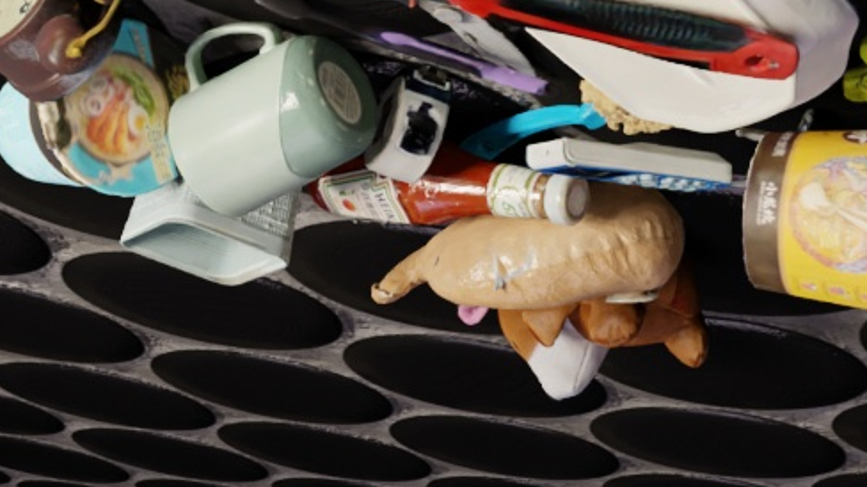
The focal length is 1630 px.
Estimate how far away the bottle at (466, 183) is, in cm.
107.2
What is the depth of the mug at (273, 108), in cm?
100.2
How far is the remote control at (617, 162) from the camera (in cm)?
100.4
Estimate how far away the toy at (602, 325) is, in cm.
125.5
